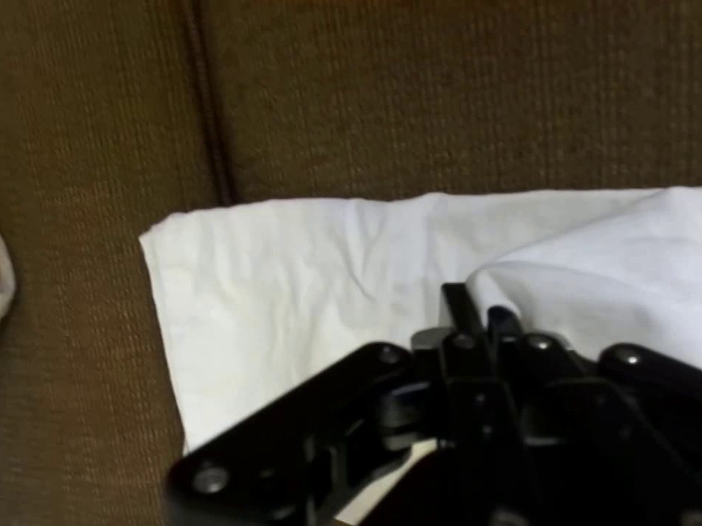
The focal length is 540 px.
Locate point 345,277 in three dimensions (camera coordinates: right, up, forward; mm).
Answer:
(-3, -7, 268)

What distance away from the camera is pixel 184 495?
81mm

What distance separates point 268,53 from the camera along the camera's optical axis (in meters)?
0.272

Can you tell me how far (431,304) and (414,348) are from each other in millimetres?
118

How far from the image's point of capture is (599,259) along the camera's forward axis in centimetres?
17.5

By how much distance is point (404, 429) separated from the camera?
12.3 cm

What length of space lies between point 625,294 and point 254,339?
0.191 metres

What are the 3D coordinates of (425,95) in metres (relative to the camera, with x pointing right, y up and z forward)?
(0.034, 0.076, 0.241)

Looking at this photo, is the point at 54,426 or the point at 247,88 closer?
the point at 247,88

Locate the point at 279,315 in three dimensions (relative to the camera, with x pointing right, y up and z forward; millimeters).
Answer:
(-38, -28, 288)

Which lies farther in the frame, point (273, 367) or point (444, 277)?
point (273, 367)

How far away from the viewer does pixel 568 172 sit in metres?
0.224

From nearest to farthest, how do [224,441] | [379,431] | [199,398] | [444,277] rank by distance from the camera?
1. [224,441]
2. [379,431]
3. [444,277]
4. [199,398]

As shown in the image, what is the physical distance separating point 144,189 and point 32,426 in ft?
0.621

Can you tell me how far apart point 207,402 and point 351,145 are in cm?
16.7

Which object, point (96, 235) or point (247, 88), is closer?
point (247, 88)

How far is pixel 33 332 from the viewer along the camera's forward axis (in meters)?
0.352

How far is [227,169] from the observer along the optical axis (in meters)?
0.313

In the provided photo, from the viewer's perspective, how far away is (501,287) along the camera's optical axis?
6.89 inches

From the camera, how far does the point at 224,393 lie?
30.6 cm

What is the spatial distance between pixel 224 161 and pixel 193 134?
22 millimetres

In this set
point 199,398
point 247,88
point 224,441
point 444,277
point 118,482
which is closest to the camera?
point 224,441

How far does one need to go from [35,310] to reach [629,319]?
1.114 feet
